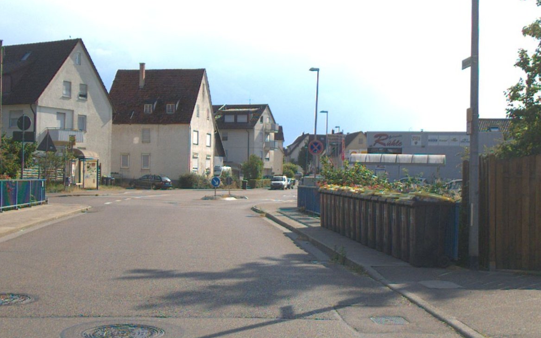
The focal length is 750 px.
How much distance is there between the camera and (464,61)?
12.5 metres

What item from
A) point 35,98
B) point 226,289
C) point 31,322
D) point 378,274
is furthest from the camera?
point 35,98

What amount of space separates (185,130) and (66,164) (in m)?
33.5

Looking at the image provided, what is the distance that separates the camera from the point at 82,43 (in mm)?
63853

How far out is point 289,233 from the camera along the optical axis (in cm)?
1999

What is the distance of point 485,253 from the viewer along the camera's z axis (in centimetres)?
1276

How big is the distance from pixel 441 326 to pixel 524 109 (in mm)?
17422

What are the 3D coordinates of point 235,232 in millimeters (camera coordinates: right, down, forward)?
(-926, 1571, 19418)

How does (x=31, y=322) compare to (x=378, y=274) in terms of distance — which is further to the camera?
(x=378, y=274)

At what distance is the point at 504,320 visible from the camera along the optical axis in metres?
8.17

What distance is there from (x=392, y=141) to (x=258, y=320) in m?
48.3

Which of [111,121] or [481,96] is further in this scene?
[111,121]

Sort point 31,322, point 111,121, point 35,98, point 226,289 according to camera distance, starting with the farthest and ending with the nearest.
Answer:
point 111,121
point 35,98
point 226,289
point 31,322

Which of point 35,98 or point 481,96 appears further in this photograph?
point 35,98

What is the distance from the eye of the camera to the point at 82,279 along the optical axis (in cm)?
1049

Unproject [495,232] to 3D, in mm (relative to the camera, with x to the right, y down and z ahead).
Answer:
(3645, 976, 12261)

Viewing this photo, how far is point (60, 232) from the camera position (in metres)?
18.1

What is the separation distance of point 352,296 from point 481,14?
512 cm

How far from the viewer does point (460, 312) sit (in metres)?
8.57

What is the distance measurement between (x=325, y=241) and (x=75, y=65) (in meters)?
51.0

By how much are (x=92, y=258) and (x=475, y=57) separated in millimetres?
7151

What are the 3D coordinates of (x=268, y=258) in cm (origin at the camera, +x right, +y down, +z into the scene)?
(-4, 161, 1405)

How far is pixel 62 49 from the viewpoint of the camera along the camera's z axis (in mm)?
63389
